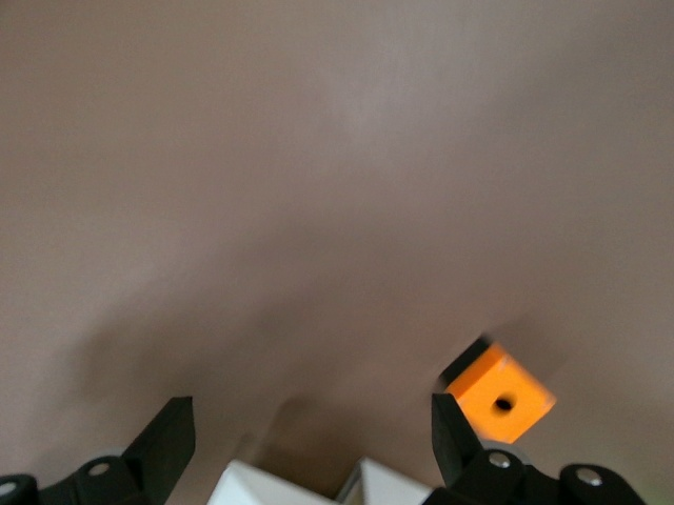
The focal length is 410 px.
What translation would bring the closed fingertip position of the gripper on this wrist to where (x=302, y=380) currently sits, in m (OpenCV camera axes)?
(-0.033, 0.090, 0.318)

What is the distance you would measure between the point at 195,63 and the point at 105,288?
0.872 ft

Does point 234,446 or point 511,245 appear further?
point 234,446

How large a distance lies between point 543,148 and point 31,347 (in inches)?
24.40

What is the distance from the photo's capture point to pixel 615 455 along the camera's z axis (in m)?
0.498

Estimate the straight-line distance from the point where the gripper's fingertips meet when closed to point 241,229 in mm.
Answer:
309

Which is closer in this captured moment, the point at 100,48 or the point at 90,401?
the point at 100,48

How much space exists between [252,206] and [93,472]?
354mm

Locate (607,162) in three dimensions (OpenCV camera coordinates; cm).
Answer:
(28.1, -9.7, 42.5)

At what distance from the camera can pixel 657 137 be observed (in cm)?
41.9

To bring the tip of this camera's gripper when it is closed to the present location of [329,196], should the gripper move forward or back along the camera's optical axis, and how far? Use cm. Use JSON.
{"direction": "forward", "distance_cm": 27.2}

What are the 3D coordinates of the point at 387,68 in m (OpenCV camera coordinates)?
(0.048, -0.186, 0.407)

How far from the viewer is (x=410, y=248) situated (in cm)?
44.7

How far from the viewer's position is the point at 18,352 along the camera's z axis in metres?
0.477

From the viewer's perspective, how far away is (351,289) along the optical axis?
0.458 metres

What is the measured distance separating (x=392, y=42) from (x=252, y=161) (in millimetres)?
185

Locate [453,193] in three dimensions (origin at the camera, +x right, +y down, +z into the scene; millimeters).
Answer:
(121, -65, 433)

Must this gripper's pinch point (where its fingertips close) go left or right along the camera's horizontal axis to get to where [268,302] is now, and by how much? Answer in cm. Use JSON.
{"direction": "left", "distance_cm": 7.0}

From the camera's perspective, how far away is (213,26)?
400mm

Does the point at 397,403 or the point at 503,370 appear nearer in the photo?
the point at 503,370

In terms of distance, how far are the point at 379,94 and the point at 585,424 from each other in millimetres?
457

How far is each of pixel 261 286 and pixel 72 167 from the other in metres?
0.237

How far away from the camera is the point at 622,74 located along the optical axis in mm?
406

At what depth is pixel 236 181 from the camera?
43.3 centimetres

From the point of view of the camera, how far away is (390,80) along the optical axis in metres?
0.410
